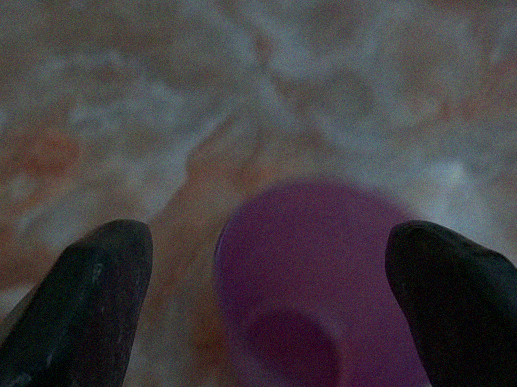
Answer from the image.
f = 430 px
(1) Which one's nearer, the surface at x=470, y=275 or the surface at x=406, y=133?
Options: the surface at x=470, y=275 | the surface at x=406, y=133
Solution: the surface at x=470, y=275
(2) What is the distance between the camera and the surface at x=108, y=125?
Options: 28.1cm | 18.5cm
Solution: 28.1cm
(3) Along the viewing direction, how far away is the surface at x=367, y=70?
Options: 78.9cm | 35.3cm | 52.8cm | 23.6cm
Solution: 35.3cm
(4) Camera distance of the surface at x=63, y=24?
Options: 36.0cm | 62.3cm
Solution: 36.0cm
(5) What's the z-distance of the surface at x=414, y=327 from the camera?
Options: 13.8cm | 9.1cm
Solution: 9.1cm
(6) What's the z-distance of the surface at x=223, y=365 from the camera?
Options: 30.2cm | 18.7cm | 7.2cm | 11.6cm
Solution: 18.7cm
